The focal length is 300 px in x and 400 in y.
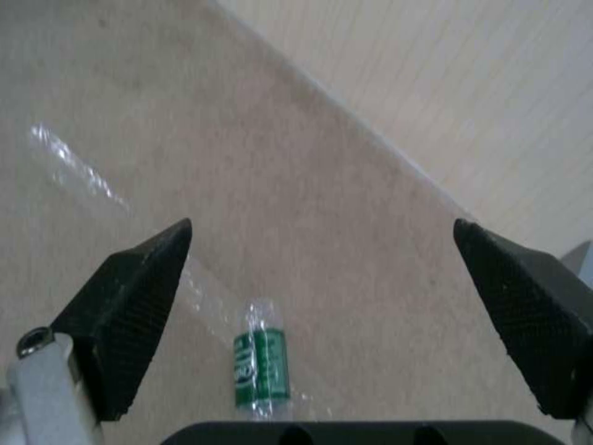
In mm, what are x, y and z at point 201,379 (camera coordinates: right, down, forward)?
(-106, 131, 335)

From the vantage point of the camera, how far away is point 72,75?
447 millimetres

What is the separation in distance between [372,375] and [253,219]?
23.3cm

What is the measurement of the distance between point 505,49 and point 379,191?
0.843 feet

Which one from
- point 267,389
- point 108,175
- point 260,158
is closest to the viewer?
point 267,389

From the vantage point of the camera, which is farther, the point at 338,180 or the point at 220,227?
the point at 338,180

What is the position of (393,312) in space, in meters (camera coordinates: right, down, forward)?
(0.148, 0.103, 0.459)

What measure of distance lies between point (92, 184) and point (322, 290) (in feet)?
1.052

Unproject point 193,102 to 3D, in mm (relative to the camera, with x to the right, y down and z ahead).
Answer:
(-176, -154, 512)

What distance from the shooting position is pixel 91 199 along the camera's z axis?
1.214 ft

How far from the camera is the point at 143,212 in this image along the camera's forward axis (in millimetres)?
388

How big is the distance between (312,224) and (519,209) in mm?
411

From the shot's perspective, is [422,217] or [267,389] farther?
[422,217]

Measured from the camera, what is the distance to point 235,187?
460mm

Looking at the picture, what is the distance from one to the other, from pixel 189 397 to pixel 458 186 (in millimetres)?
564

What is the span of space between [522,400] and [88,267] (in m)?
0.629

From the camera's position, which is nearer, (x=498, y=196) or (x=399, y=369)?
(x=399, y=369)

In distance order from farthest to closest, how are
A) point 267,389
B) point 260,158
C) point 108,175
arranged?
point 260,158 > point 108,175 > point 267,389

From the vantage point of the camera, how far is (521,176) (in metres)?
0.541

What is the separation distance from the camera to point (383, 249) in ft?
1.687

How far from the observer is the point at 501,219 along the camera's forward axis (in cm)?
59.8

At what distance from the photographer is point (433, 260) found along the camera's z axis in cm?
54.8

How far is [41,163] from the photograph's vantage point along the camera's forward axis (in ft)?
1.208
